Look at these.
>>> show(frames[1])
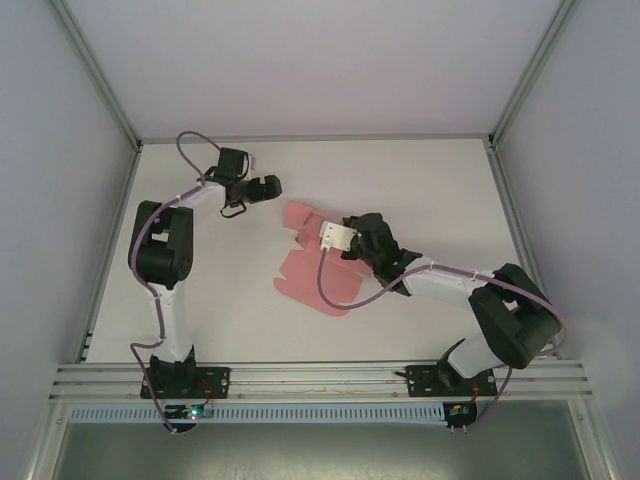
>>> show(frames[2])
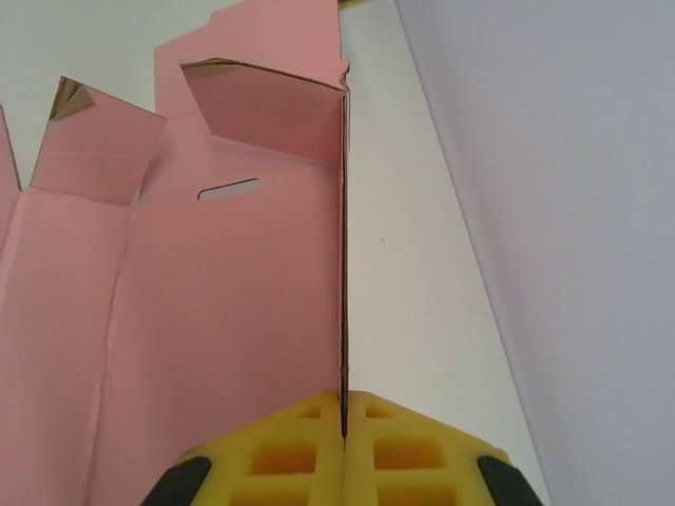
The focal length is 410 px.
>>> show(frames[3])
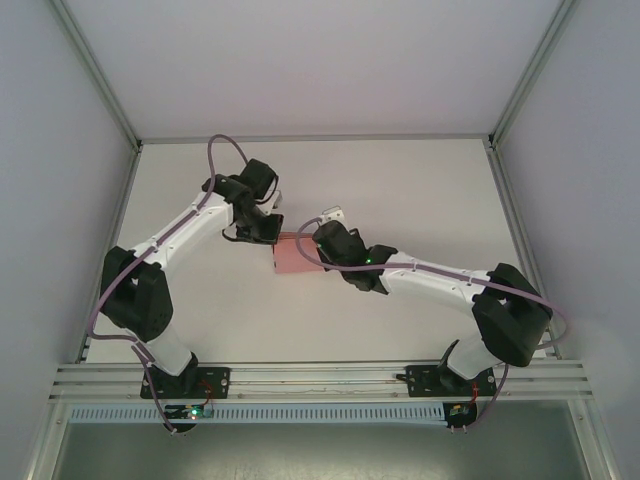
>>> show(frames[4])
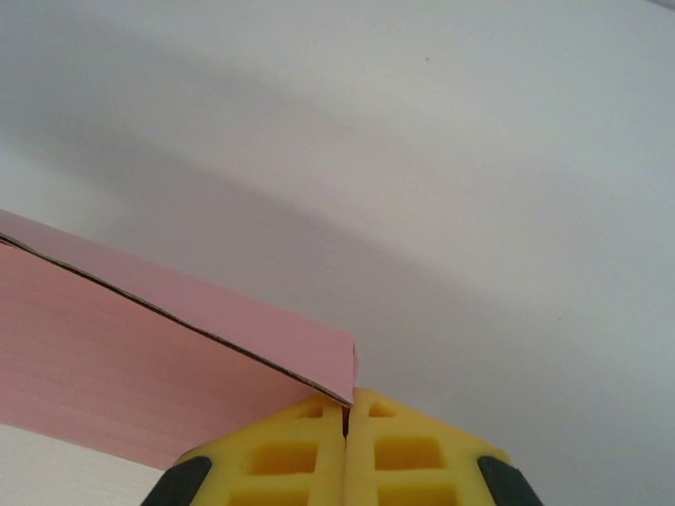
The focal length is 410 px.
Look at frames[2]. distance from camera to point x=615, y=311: 424 mm
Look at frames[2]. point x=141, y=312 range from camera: 159 mm
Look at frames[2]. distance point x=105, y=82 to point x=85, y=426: 147 mm
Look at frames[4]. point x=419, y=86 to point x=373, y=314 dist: 168 mm
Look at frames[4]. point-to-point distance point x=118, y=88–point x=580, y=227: 301 mm
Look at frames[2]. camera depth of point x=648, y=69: 368 mm
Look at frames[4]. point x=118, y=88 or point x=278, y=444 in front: point x=278, y=444
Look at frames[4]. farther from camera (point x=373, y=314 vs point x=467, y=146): point x=467, y=146
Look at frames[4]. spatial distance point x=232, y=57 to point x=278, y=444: 268 mm
